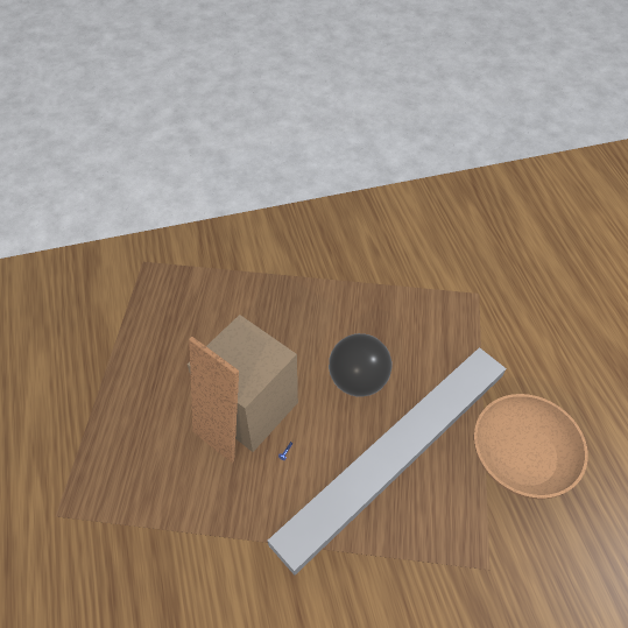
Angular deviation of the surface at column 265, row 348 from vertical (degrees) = 90°
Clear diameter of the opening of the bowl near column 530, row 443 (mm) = 88 mm
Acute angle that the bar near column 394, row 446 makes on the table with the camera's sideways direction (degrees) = 43°
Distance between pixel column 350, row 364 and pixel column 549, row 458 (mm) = 189 mm
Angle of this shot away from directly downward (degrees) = 35°
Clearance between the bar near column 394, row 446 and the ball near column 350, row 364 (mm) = 31 mm
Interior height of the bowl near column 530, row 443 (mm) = 21 mm
